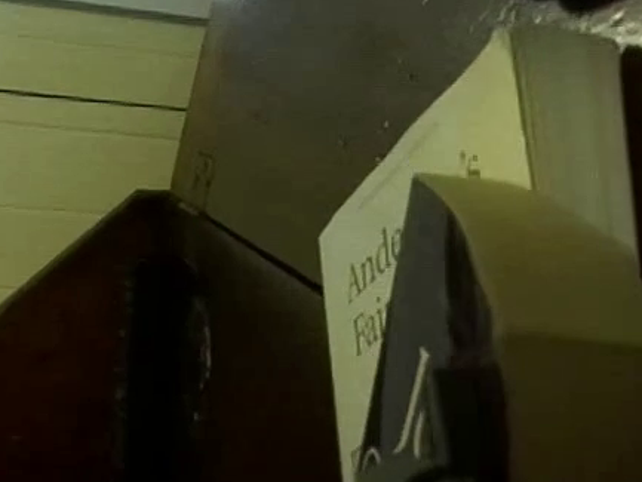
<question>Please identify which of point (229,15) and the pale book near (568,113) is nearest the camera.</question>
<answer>the pale book near (568,113)</answer>
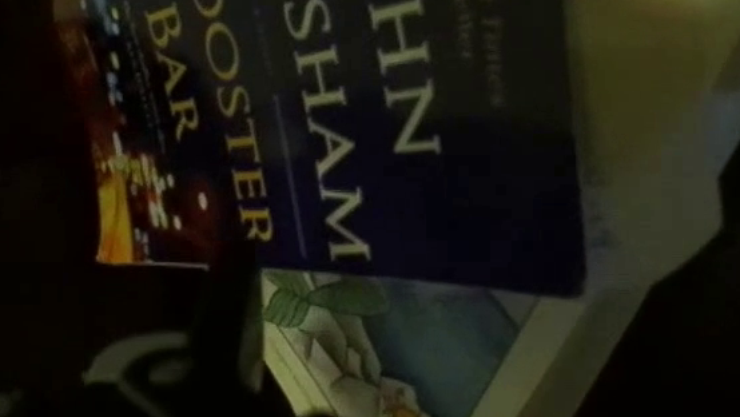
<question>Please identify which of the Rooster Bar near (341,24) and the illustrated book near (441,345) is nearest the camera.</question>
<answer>the Rooster Bar</answer>
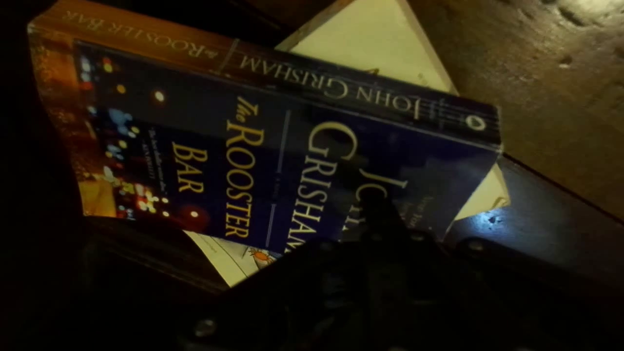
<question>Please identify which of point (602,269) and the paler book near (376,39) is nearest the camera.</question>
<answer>the paler book near (376,39)</answer>
